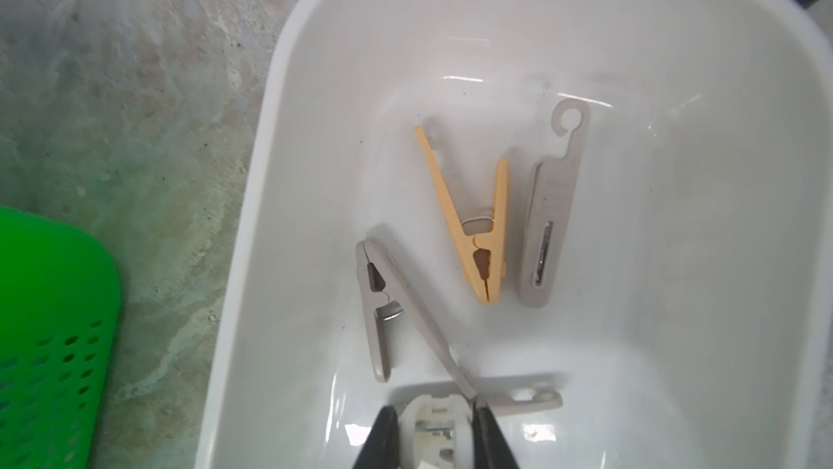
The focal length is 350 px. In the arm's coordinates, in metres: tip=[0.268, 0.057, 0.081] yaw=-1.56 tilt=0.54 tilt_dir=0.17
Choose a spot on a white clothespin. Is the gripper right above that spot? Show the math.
White clothespin: pixel (463, 450)
Going straight down, the gripper lands at: (458, 360)
Gap right in the image: about 0.005 m
Gap up in the image: about -0.001 m
Image right, in the arm's axes = (cos(yaw), sin(yaw)) = (cos(-1.56), sin(-1.56)) = (0.011, -1.000)
Image up, in the arm's axes = (-sin(yaw), cos(yaw)) = (1.000, 0.011)
Move = gap right * image right + gap up * image up = 0.005 * (0.011, -1.000) + (-0.001) * (1.000, 0.011) = (-0.001, -0.005) m
New position = tip + move = (0.268, 0.057) + (-0.001, -0.005) = (0.267, 0.052) m
Length of the move = sqrt((-0.001)^2 + (-0.005)^2) = 0.005 m
Lined up (within 0.02 m)? 0.005 < 0.02, so yes
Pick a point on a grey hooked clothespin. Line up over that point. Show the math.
Grey hooked clothespin: pixel (550, 206)
Going straight down, the gripper lands at: (458, 360)
Gap right in the image: about 0.038 m
Gap up in the image: about 0.062 m
Image right, in the arm's axes = (cos(yaw), sin(yaw)) = (cos(-1.56), sin(-1.56)) = (0.011, -1.000)
Image up, in the arm's axes = (-sin(yaw), cos(yaw)) = (1.000, 0.011)
Move = gap right * image right + gap up * image up = 0.038 * (0.011, -1.000) + 0.062 * (1.000, 0.011) = (0.062, -0.037) m
New position = tip + move = (0.268, 0.057) + (0.062, -0.037) = (0.330, 0.020) m
Length of the move = sqrt(0.062^2 + (-0.037)^2) = 0.072 m
Lined up already (within 0.02 m)? 0.072 >= 0.02, so no
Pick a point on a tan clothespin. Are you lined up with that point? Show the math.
Tan clothespin: pixel (496, 239)
Going straight down, the gripper lands at: (458, 360)
Gap right in the image: about 0.016 m
Gap up in the image: about 0.049 m
Image right, in the arm's axes = (cos(yaw), sin(yaw)) = (cos(-1.56), sin(-1.56)) = (0.011, -1.000)
Image up, in the arm's axes = (-sin(yaw), cos(yaw)) = (1.000, 0.011)
Move = gap right * image right + gap up * image up = 0.016 * (0.011, -1.000) + 0.049 * (1.000, 0.011) = (0.049, -0.015) m
New position = tip + move = (0.268, 0.057) + (0.049, -0.015) = (0.317, 0.042) m
Length of the move = sqrt(0.049^2 + (-0.015)^2) = 0.051 m
Lined up (within 0.02 m)? 0.051 >= 0.02, so no
